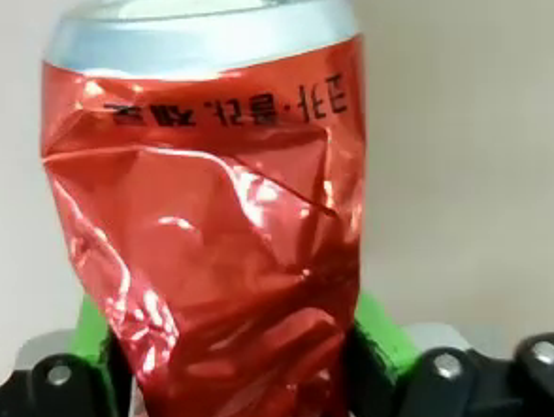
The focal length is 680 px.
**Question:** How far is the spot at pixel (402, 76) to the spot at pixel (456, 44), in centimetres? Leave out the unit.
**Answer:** 2.3

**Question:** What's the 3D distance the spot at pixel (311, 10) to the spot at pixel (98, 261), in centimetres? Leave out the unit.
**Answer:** 5.3

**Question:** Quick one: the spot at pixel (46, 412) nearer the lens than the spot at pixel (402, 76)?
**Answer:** Yes.

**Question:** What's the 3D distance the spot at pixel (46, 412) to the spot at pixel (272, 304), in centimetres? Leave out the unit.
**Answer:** 4.0

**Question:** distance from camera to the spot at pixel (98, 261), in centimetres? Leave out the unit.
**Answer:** 11.0

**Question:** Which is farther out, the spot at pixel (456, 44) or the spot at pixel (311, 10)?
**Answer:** spot at pixel (456, 44)

